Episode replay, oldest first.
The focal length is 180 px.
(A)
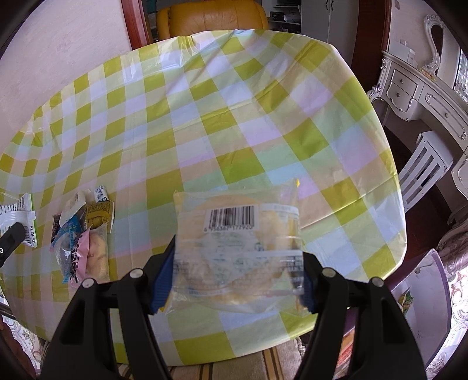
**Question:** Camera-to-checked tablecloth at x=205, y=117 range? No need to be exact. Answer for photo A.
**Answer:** Its depth is about 32 cm.

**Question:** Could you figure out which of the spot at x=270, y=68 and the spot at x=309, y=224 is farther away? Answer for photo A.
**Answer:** The spot at x=270, y=68, by depth.

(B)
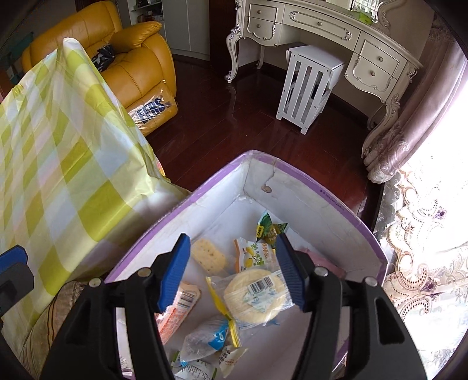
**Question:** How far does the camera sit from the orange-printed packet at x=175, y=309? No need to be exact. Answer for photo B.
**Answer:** About 18 cm.

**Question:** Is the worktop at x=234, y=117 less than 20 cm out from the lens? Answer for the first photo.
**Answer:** nope

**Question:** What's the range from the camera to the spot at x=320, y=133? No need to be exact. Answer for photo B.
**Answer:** It's roughly 106 cm from the lens.

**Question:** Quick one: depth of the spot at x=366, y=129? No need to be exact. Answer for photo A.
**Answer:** 19 cm, roughly.

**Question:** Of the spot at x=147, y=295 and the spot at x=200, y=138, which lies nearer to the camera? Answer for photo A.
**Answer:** The spot at x=147, y=295, by the look of it.

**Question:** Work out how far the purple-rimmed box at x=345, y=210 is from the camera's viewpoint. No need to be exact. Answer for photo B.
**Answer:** 19 cm, roughly.

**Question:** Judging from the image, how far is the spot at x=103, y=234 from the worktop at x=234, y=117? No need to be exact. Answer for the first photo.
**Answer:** They're about 28 cm apart.

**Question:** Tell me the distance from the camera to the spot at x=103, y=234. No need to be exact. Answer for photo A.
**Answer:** Approximately 18 cm.

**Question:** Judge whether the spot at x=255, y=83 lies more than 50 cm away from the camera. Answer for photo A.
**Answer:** nope

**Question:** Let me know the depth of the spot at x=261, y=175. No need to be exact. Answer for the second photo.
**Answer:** It's roughly 25 cm from the lens.

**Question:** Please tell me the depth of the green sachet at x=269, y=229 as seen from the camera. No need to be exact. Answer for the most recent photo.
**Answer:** About 26 cm.

